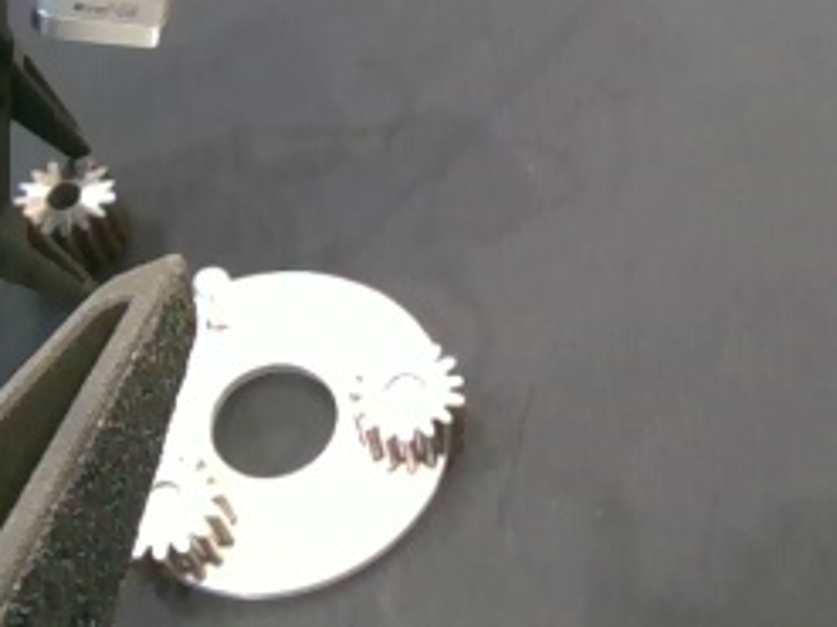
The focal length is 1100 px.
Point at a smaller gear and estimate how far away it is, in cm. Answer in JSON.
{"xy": [184, 530], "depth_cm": 37.7}
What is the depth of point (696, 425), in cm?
43.7
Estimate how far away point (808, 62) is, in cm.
54.2
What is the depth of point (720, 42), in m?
0.549
